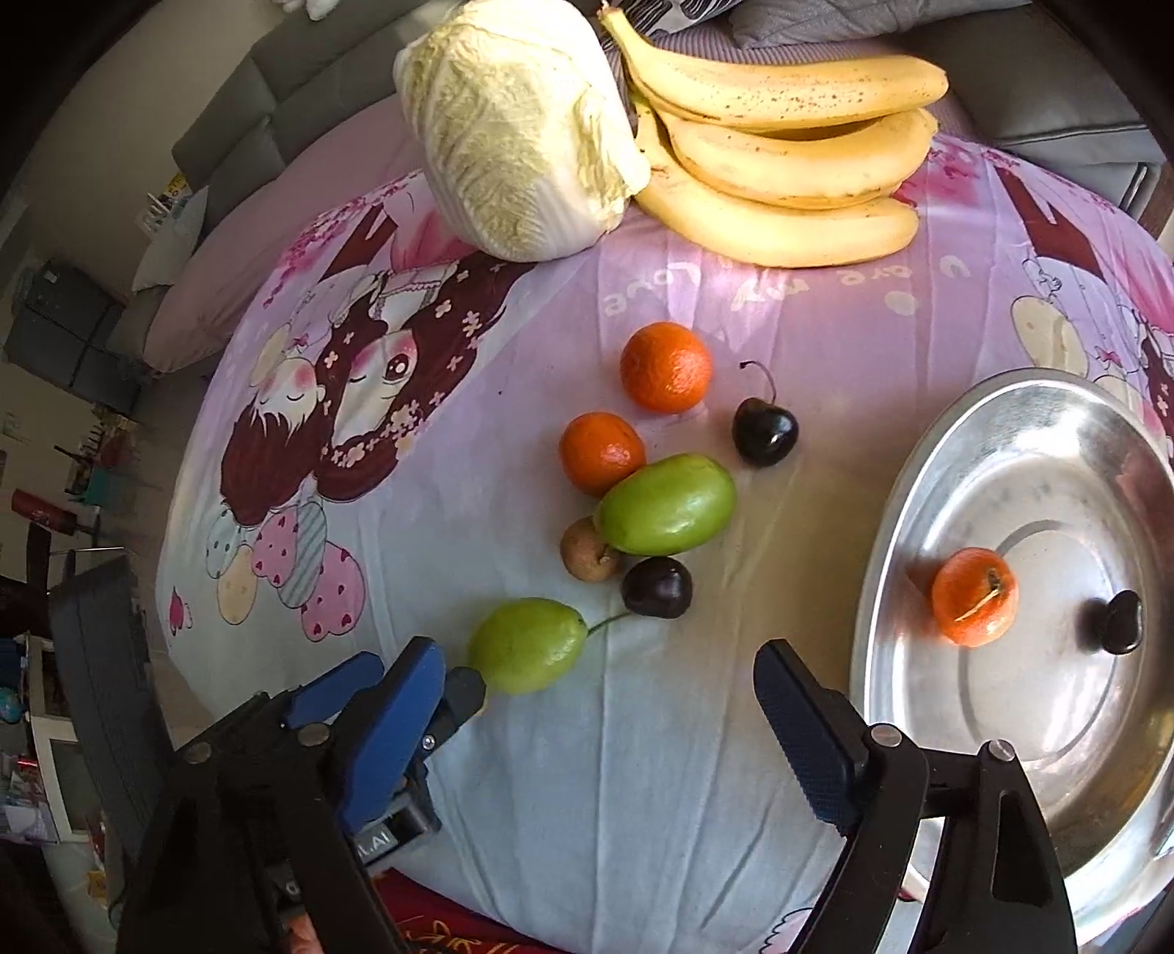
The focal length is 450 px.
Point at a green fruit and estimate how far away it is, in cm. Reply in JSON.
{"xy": [665, 503], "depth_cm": 15.8}
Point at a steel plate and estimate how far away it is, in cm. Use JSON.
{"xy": [910, 507], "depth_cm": 13.0}
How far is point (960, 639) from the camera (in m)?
0.120
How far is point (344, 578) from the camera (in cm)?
23.7
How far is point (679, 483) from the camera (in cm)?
16.0
